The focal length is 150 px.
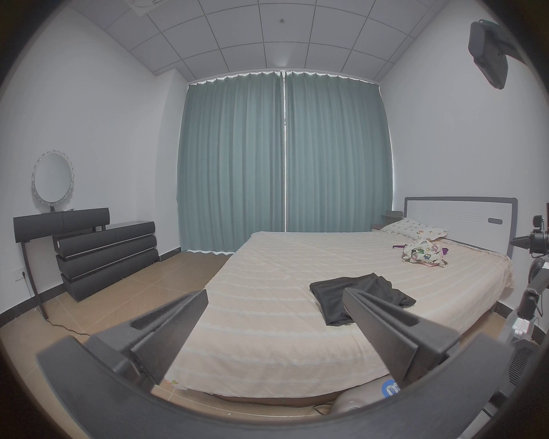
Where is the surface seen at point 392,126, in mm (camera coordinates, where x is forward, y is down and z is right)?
(1650, -1444, 1837)

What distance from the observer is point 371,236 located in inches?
54.68

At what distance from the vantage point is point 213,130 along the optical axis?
1.911 meters

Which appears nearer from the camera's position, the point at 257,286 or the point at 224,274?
the point at 257,286

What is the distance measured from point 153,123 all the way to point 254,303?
251.1 centimetres

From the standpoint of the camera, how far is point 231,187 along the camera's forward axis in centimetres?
200.9

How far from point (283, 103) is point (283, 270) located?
2.229m

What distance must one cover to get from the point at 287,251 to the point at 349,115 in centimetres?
220.2

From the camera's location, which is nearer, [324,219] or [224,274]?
[224,274]

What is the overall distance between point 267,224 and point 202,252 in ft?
3.710

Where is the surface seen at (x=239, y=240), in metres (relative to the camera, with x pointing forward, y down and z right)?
(2.101, 0.298, -0.486)

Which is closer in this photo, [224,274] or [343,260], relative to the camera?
[224,274]

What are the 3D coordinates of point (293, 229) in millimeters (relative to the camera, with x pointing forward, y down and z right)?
(2027, 139, 284)

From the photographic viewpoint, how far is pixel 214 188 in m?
2.020

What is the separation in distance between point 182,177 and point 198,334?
2.295 metres

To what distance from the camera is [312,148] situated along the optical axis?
1.882m

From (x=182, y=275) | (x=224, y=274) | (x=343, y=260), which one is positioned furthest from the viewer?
(x=182, y=275)

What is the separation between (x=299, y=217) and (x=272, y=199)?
0.448m

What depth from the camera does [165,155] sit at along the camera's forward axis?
169.8cm

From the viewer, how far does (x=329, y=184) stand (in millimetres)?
1934

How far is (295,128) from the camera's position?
185.3 cm

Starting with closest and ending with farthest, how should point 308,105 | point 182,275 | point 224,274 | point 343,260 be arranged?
point 224,274 → point 343,260 → point 182,275 → point 308,105

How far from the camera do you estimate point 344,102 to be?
1763 mm
